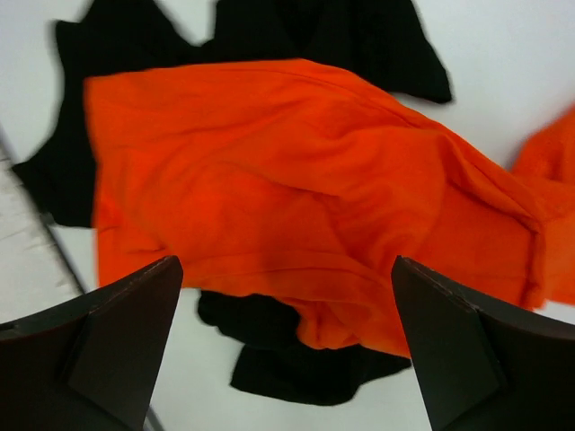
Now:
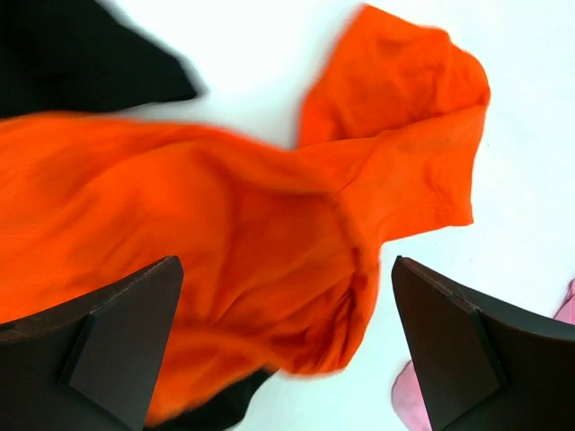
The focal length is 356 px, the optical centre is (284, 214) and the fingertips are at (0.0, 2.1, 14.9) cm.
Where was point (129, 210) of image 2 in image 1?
[373, 163]
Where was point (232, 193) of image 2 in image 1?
[446, 185]
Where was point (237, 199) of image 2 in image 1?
[448, 192]
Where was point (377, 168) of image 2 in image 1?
out of view
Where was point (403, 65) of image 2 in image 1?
out of view
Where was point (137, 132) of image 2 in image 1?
[395, 110]
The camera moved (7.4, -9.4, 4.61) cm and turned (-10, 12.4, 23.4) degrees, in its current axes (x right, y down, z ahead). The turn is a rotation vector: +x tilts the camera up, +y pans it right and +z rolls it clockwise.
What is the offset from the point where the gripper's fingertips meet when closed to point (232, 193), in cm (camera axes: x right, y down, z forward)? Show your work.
Match in image 1: (446, 185)
Lens distortion: small
With the camera's turn undone = (446, 185) rotated by (10, -12.4, -23.4) degrees = (331, 80)
Disparity in y = 80 - 193 = -113 px
Pixels from centre = 80 - 214 = -134 px
Depth = (focal length × move down - pixels from centre × move ahead) / disparity = (356 × (-9.4) - (-134) × 4.61) / (-113) = (-3346.4 - (-617.74)) / (-113) = -2728.66 / (-113) = 24.1 cm
Right of the camera = (x - centre x) × depth / focal length = (232 - 284) × 24.1 / 356 = -3.5 cm
Down from the camera = (y - centre y) × depth / focal length = (193 - 214) × 24.1 / 356 = -1.4 cm
From the fingertips = (right, down, depth) - fingertips = (-3.5, -1.4, 24.1) - (0.0, 2.1, 14.9) = (-3.5, -3.5, 9.2) cm
Between the fingers? no
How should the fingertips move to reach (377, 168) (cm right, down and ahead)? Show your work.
Match in image 1: out of view, so can't triangulate
Depth by eye ≈ 26.0 cm
Right of the camera = (x - centre x) × depth / focal length = (377 - 284) × 26.0 / 356 = 6.8 cm
Down from the camera = (y - centre y) × depth / focal length = (168 - 214) × 26.0 / 356 = -3.4 cm
From the fingertips = (right, down, depth) - fingertips = (6.8, -3.4, 26.0) - (0.0, 2.1, 14.9) = (6.8, -5.5, 11.1) cm
Between the fingers? no
